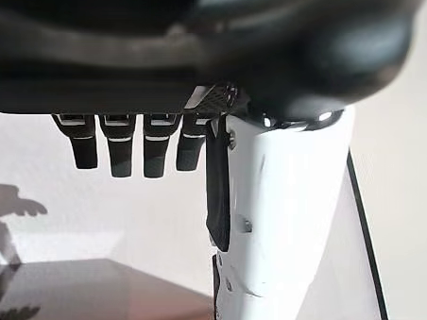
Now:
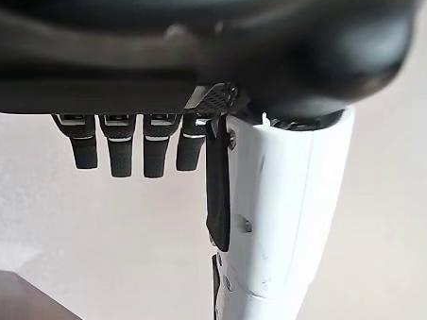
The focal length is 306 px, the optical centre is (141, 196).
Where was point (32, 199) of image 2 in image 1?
[103, 187]
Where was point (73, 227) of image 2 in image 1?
[147, 204]
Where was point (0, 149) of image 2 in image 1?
[62, 148]
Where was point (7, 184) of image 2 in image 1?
[77, 179]
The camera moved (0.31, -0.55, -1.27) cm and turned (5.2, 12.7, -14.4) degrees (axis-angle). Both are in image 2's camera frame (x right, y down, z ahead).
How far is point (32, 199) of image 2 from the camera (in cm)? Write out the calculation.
Match in image 1: (103, 187)
Lens distortion: small
With the camera's turn undone = (103, 187) rotated by (-5.2, -12.7, 14.4) degrees = (32, 196)
Shift in y = 196 - 199 = -3 px, too small to triangulate
Estimated depth ≈ 69.4 cm
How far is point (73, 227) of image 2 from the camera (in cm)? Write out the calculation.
Match in image 1: (147, 204)
Lens distortion: small
With the camera's turn undone = (147, 204) rotated by (-5.2, -12.7, 14.4) degrees = (73, 225)
Shift in y = 225 - 227 = -2 px, too small to triangulate
Estimated depth ≈ 77.9 cm
